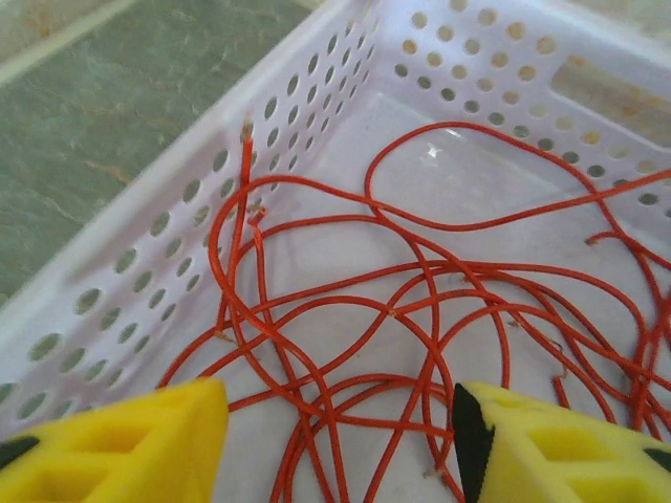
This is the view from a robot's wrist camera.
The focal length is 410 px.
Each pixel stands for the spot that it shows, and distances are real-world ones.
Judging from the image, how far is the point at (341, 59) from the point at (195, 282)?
11.4 cm.

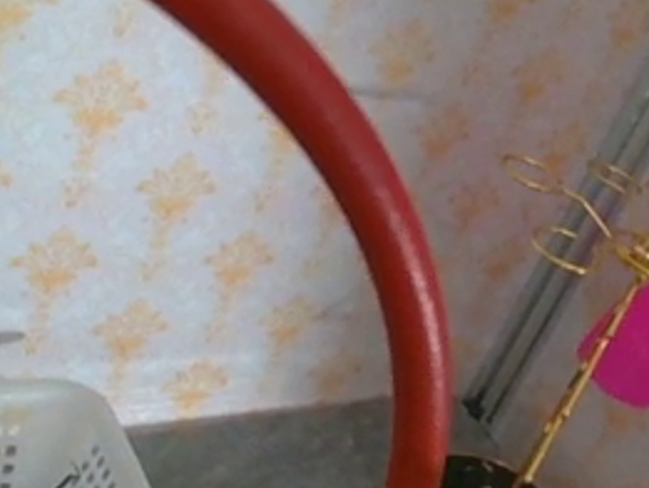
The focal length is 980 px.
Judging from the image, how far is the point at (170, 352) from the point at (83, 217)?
16.1 cm.

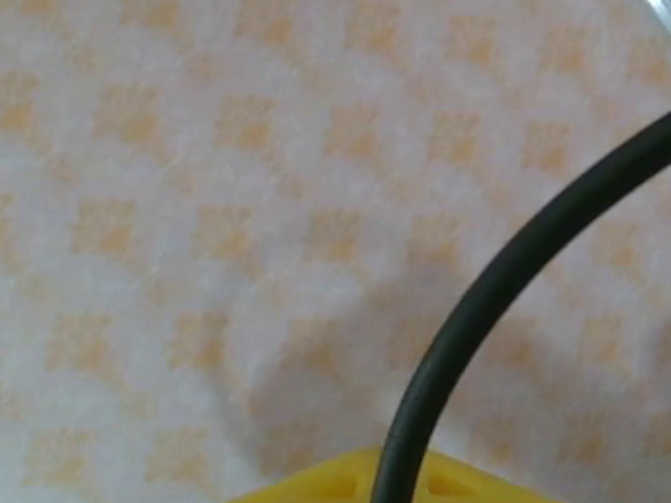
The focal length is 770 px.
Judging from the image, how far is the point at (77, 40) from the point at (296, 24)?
17.9 cm.

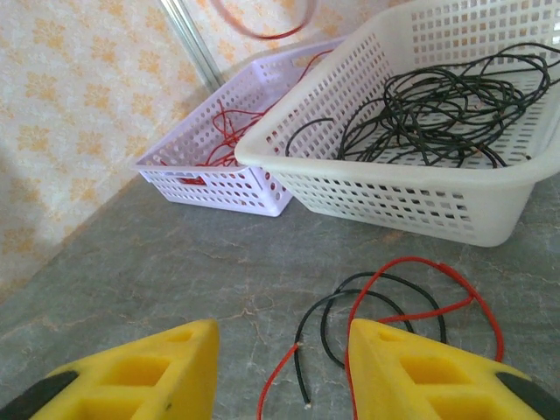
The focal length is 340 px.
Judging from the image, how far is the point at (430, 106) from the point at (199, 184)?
29.9 cm.

